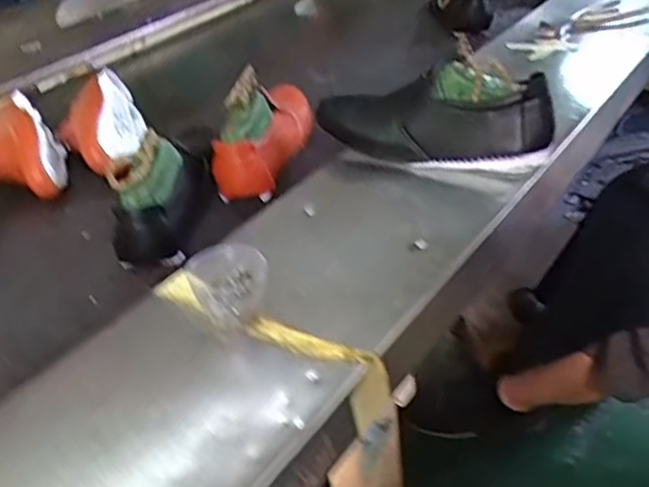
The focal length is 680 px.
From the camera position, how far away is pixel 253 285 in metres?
0.570

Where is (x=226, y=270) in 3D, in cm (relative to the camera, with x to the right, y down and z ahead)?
(-8.2, 2.2, 56.9)

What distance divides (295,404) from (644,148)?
67.66 inches

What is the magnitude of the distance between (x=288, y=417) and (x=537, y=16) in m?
0.834

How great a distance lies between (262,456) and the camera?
1.471 feet

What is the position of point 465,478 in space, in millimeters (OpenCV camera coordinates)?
(243, 404, 1169)

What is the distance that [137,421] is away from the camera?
489mm

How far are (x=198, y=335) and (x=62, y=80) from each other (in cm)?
89.6

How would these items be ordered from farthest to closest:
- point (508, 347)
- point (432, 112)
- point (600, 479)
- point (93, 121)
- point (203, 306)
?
point (508, 347) > point (600, 479) > point (93, 121) > point (432, 112) > point (203, 306)

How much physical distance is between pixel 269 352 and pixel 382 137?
1.053 ft

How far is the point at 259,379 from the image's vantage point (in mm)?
511

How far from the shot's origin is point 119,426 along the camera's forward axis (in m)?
0.486

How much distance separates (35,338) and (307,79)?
0.654 meters

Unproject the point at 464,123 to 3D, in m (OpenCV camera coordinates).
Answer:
(0.147, -0.125, 0.711)

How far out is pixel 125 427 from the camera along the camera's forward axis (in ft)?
1.593

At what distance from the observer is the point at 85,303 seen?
680mm

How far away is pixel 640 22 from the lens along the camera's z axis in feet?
3.471

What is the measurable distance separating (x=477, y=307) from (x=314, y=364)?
94.2 centimetres

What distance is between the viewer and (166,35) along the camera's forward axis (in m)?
1.405

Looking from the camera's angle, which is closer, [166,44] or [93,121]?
[93,121]

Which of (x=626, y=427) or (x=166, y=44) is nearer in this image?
(x=626, y=427)

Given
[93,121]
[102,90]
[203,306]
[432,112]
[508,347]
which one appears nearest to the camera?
[203,306]

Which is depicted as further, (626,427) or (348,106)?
(626,427)
